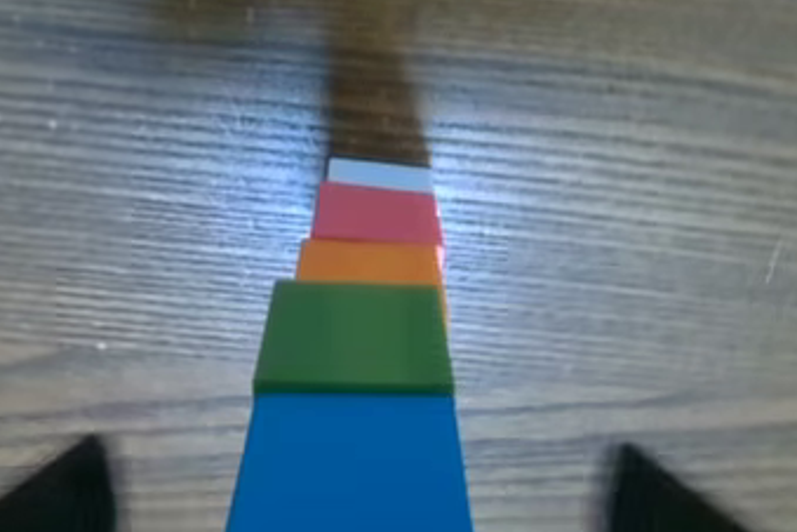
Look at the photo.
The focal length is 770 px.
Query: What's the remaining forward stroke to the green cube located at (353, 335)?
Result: 0.020 m
